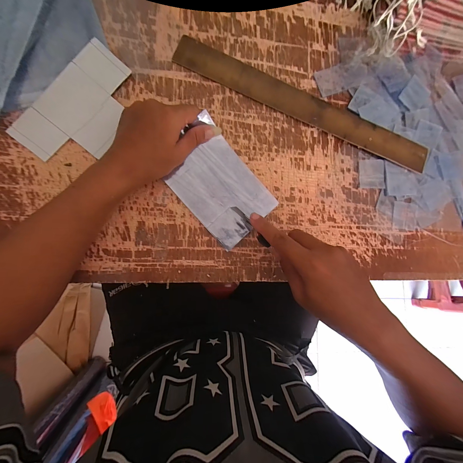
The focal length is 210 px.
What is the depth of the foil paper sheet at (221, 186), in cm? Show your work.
Opposite edges: (186, 158), (251, 231)
True span ≈ 14.3 cm
Apparent span = √((251 - 186)² + (231 - 158)²) = 98 px
Depth = focal length × true span / apparent span = 210 × 14.3 / 98 = 30.6 cm
